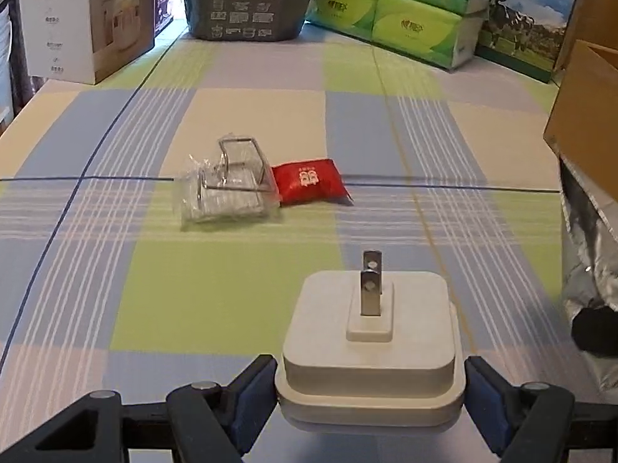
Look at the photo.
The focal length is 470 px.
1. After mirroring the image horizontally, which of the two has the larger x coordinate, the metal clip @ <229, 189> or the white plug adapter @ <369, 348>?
The metal clip.
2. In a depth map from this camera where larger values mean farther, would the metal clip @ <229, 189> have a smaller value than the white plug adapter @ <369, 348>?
No.
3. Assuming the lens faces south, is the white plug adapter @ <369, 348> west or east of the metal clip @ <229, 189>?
West.
